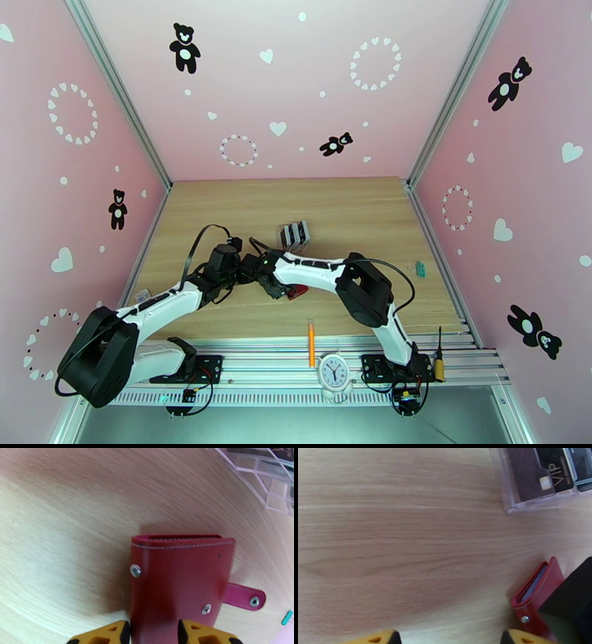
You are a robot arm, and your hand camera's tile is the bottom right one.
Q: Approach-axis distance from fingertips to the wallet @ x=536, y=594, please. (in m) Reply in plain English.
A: Around 0.067 metres to go.
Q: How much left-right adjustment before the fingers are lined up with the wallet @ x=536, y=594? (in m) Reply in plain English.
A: About 0.073 metres right.
